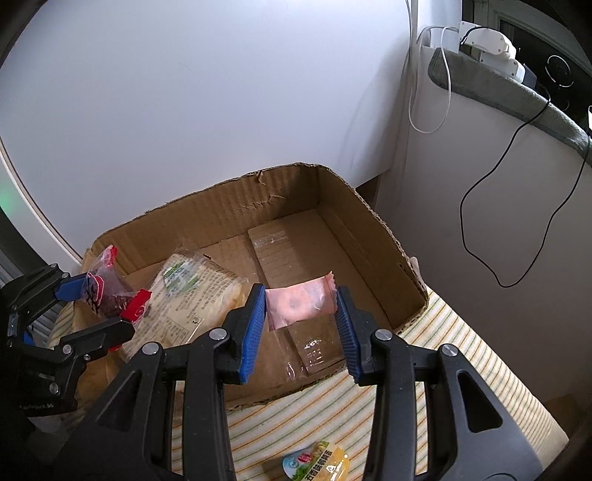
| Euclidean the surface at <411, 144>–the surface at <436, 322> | 38.7 centimetres |
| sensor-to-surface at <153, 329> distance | 13.2 centimetres |
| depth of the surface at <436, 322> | 15.9 centimetres |
